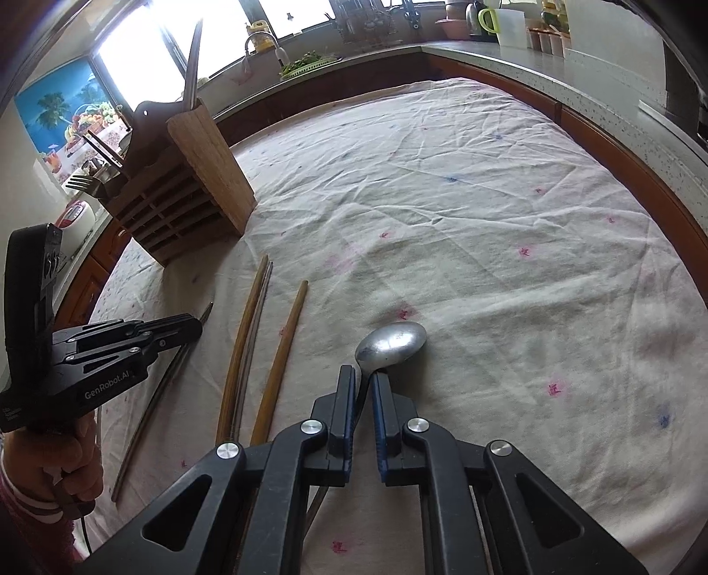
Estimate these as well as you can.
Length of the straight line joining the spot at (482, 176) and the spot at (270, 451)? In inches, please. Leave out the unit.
9.1
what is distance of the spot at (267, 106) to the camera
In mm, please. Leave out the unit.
963
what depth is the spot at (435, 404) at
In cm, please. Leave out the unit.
11.5
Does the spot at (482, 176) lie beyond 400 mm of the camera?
no
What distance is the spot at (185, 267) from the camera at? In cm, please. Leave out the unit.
25.5
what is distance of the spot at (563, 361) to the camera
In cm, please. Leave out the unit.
10.3
